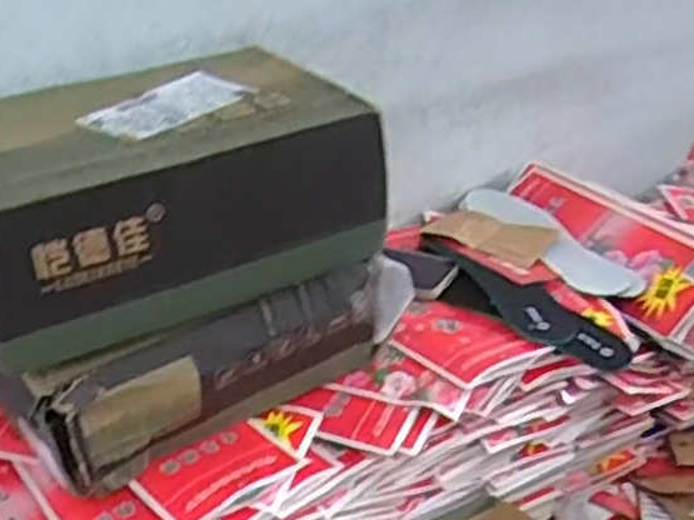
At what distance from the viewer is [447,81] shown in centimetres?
109.0

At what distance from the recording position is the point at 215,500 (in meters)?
0.74

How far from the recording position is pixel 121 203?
64.6 cm

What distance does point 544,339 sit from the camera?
2.994 feet

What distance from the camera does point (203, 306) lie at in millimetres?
724

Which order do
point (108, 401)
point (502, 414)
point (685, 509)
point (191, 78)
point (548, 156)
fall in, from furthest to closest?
point (548, 156) → point (685, 509) → point (502, 414) → point (191, 78) → point (108, 401)

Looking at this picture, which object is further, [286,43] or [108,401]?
[286,43]

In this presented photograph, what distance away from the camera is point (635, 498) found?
1046 millimetres

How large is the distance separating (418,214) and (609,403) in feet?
1.12

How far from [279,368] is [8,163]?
0.26m

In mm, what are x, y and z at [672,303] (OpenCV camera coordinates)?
(345, 46, 1014)

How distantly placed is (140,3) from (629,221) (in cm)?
60.4

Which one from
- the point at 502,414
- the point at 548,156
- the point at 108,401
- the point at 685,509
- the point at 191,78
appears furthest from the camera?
the point at 548,156

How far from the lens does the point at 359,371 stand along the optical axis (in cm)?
88.0

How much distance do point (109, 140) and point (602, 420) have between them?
59.0 cm

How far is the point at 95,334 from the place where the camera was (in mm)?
689

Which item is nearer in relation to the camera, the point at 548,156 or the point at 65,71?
the point at 65,71

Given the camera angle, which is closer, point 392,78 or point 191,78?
point 191,78

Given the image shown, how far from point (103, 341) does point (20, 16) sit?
283mm

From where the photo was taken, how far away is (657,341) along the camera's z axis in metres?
1.02

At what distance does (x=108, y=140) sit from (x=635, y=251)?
64.4 centimetres

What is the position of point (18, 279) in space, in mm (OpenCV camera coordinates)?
(-218, 13, 632)

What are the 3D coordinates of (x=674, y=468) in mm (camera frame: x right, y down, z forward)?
(362, 230, 1056)
